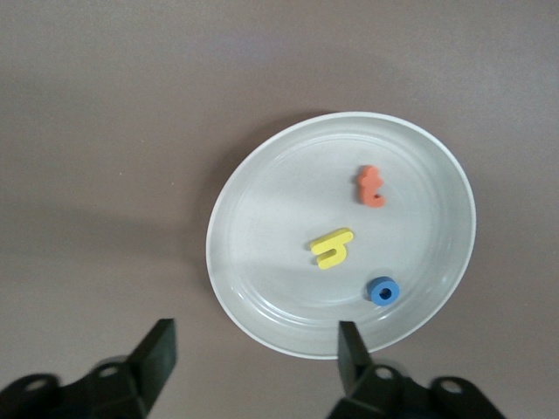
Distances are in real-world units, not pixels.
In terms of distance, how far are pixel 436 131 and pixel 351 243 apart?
0.344 feet

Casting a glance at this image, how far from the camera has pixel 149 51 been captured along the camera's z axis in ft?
0.688

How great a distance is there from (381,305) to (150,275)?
190 mm

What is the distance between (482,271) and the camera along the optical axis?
0.967ft

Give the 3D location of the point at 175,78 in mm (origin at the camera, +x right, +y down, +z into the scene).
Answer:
(-69, -86, 217)

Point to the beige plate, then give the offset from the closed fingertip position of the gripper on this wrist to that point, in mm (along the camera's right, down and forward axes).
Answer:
[254, 289], offset (-11, 3, 105)

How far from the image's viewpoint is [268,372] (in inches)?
12.26

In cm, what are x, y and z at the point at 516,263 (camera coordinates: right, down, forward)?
(20.8, 4.6, 29.6)

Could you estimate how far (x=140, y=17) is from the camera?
7.99 inches

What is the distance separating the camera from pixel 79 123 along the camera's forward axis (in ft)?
0.724

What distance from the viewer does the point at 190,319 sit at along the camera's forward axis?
0.283 metres

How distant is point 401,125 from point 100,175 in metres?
0.207

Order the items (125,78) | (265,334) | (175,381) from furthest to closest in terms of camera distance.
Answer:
(175,381) > (265,334) > (125,78)

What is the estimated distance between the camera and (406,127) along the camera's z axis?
219 millimetres

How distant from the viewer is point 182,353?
295mm

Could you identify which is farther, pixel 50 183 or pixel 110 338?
pixel 110 338

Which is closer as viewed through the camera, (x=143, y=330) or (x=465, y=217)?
(x=465, y=217)

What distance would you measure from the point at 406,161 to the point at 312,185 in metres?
0.069
